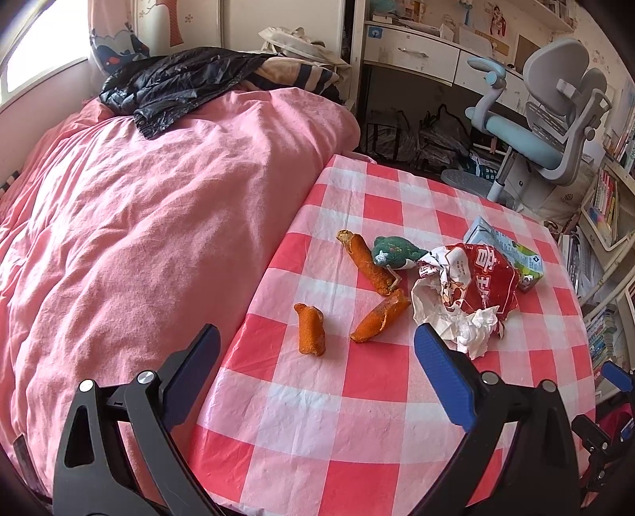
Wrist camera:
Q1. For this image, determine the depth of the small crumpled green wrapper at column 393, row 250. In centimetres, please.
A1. Its depth is about 23.1 centimetres.

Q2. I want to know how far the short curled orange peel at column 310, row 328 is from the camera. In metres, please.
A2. About 0.193 metres from the camera.

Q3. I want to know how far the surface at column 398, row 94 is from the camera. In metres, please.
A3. Its depth is about 1.262 metres.

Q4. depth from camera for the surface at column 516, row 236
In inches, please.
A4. The camera is 12.8 inches from the surface at column 516, row 236.

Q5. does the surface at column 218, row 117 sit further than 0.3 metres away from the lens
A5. Yes.

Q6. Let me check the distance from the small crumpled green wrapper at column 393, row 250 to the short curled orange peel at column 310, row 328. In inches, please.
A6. Approximately 4.3 inches.

